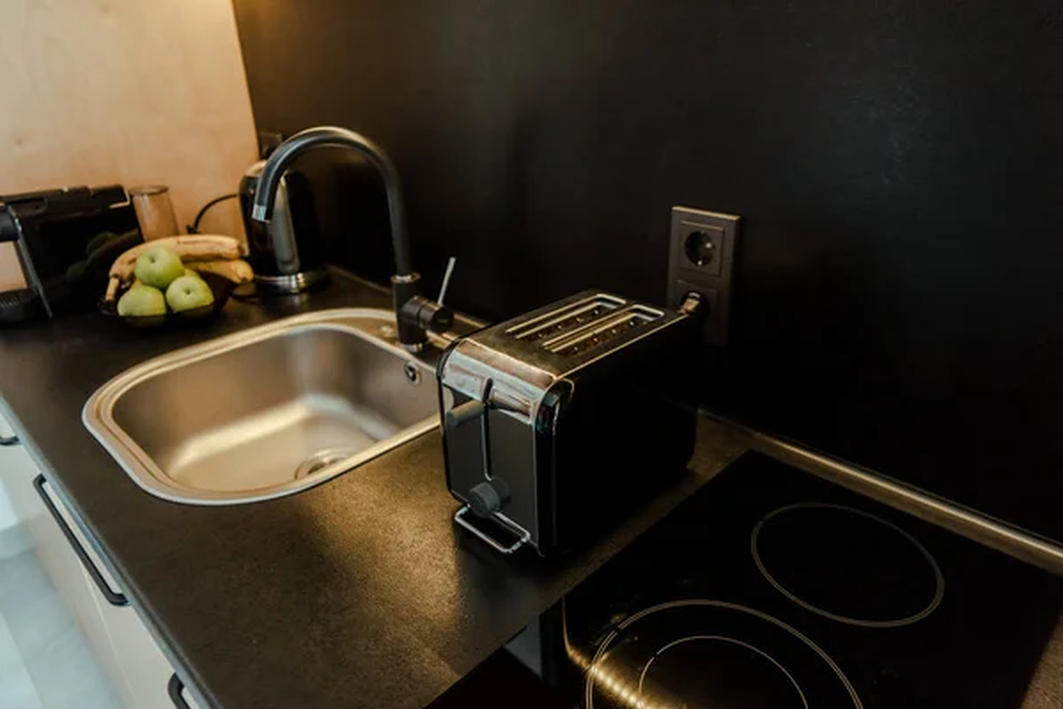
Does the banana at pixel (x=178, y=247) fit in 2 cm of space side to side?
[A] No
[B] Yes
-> [A]
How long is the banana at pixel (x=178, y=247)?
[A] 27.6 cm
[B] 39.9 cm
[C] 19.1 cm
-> [C]
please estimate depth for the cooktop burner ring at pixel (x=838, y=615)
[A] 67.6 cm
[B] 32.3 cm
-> [A]
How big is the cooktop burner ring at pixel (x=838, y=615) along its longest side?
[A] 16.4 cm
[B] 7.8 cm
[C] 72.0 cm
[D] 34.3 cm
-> [A]
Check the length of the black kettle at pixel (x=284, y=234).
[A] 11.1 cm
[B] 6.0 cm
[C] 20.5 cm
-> [C]
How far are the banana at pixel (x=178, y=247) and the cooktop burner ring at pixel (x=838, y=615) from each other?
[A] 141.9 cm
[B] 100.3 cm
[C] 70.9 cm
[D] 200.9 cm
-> [B]
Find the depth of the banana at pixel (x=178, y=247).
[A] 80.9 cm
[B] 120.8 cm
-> [B]
